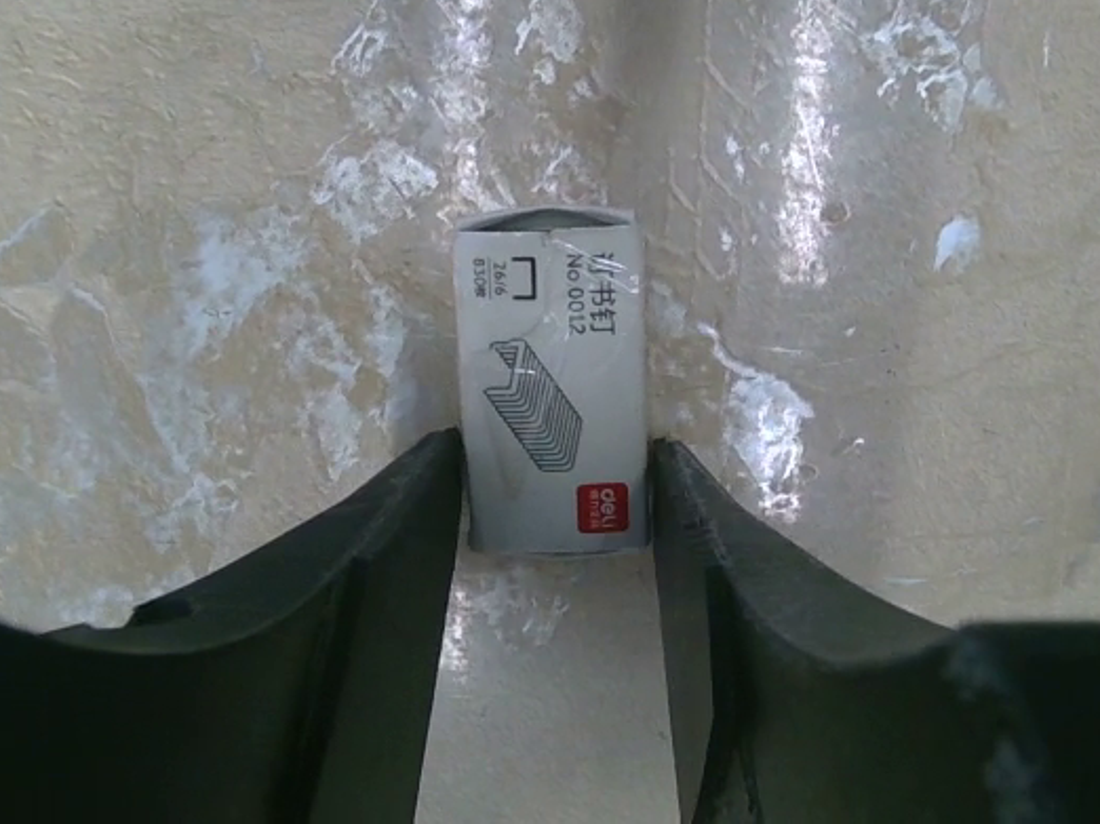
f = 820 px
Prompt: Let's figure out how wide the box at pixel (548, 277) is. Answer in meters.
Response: I'd estimate 0.030 meters.

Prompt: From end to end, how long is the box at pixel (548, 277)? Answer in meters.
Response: My estimate is 0.057 meters.

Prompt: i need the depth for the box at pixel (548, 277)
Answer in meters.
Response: The depth is 0.130 meters.

